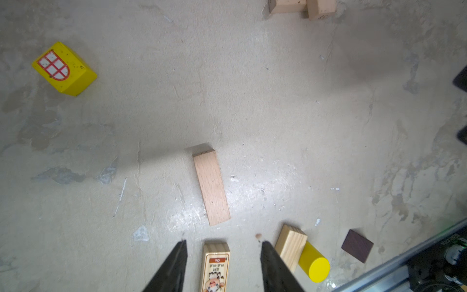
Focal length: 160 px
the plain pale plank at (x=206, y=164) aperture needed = 24 mm
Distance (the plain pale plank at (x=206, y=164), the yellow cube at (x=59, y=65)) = 150 mm
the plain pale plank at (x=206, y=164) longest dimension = 76 mm
